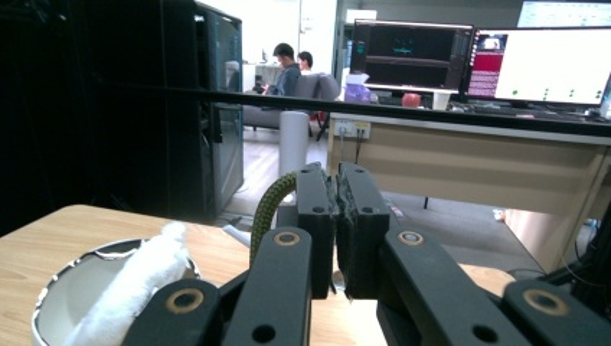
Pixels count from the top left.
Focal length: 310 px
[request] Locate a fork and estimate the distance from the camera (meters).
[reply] can't see any fork
[request] Give a pixel on the cloth, and its distance along the optical axis in meters.
[reply] (136,289), 0.23 meters
[request] In this picture, how far from the camera is the spot at pixel (77,59) (meters)? Leave out the unit.
[reply] 1.22
